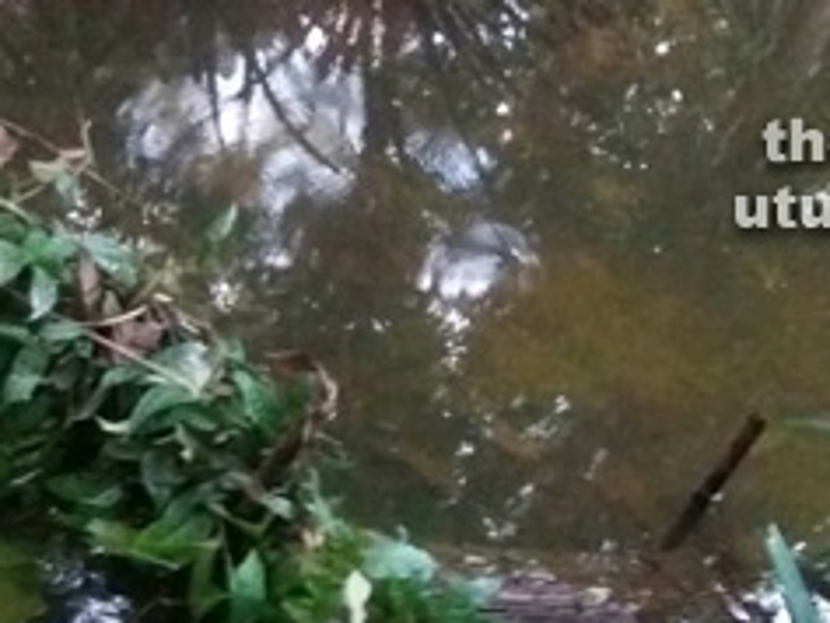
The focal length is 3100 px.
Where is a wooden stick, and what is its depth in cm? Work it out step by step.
Pixel: (712, 484)
Edges: (663, 551), (761, 418)
Apparent size = √((761 - 663)² + (551 - 418)²) = 165 px
True size ≈ 23.9 cm
Distance = focal length · true size / apparent size = 3100 · 23.9 / 165 = 449.0 cm
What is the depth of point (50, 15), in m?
5.17
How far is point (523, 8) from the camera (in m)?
5.41
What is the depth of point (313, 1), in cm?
535.9
